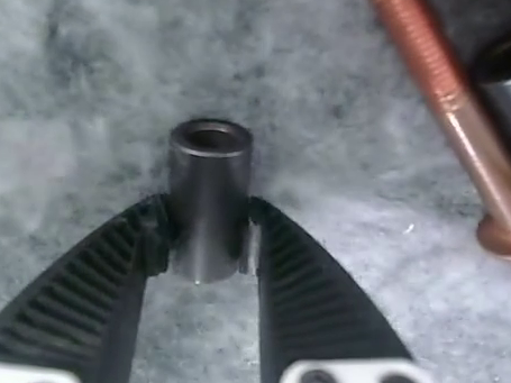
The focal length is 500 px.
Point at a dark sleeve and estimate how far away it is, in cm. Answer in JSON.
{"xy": [209, 194], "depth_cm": 11.2}
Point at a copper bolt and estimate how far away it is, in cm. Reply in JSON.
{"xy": [445, 115], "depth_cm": 11.0}
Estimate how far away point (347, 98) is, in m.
0.120
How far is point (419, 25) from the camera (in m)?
0.105
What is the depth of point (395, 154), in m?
0.123
